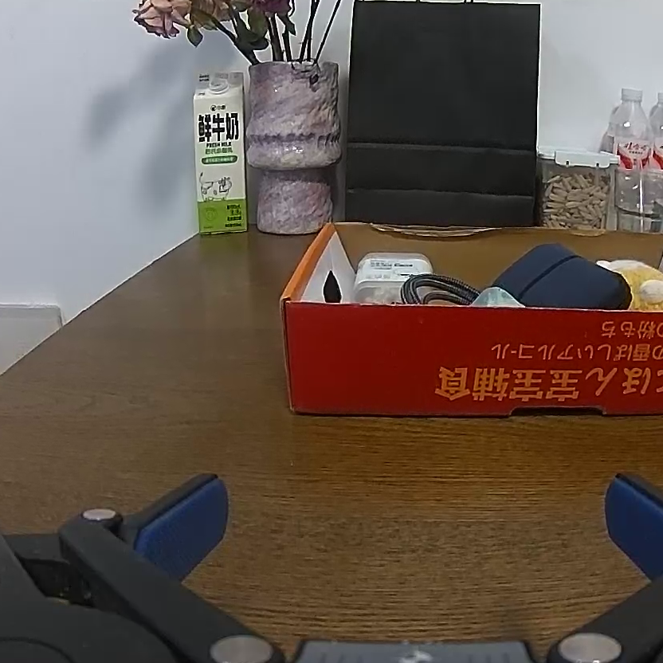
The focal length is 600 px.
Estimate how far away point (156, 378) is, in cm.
39.2
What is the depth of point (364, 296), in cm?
46.3
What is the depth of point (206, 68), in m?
0.828
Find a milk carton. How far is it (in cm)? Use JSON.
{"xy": [221, 154], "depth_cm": 78.2}
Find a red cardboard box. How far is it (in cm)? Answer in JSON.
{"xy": [543, 368], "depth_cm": 33.6}
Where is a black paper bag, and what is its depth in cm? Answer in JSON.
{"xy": [444, 113], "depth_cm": 74.4}
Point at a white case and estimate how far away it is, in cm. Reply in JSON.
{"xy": [383, 271], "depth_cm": 48.0}
